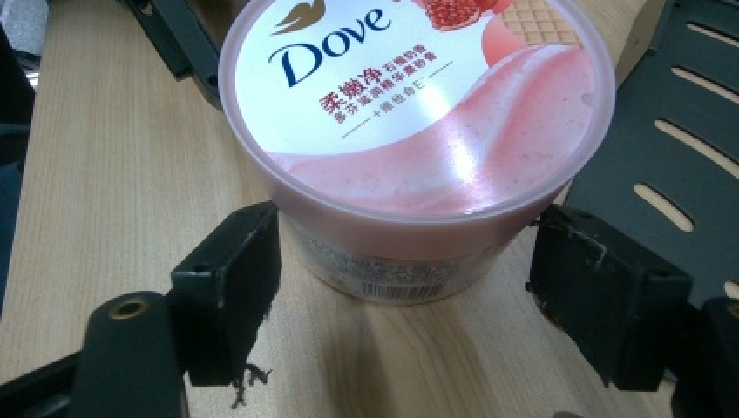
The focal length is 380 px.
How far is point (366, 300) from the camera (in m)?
0.131
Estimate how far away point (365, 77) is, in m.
0.077
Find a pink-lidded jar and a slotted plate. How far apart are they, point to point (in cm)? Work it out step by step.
Pink-lidded jar: pixel (419, 108), depth ≈ 7.4 cm
Slotted plate: pixel (656, 185), depth ≈ 15.6 cm
Offset in the image plane ≈ 11.0 cm
Depth offset = 15.6 − 7.4 = 8.2 cm
Straight-line distance = √(offset in the image plane² + depth offset²) = √(11.0² + 8.2²) = 13.7 cm
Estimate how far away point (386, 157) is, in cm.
7.0
